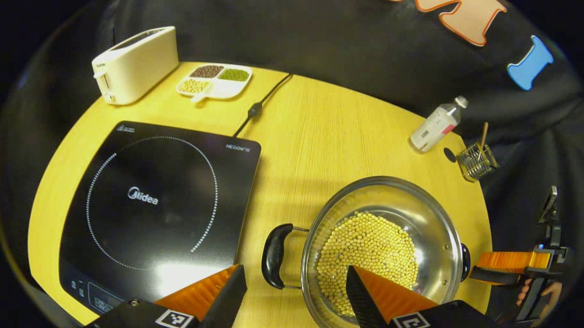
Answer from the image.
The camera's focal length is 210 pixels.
Operator: Work out how far the steel pot at (441, 225) is from the camera's viewpoint. No need to be exact. Reply in plain English.
Robot: I'd say 9 in.
Operator: Work out how far the bottle at (436, 125) is from the camera's viewpoint. No need to be exact. Reply in plain English.
Robot: I'd say 14 in.
Operator: Work out how far the black induction cooktop at (162, 206) is from the camera's viewpoint. No need to be exact. Reply in plain English.
Robot: I'd say 8 in.
Operator: Work out how far the point at (324, 141) is from the camera's viewpoint. No need to be exact. Reply in plain English.
Robot: I'd say 15 in.
Operator: Work out how far the point at (312, 106) is from the camera's viewpoint. No need to be exact. Reply in plain English.
Robot: I'd say 17 in.
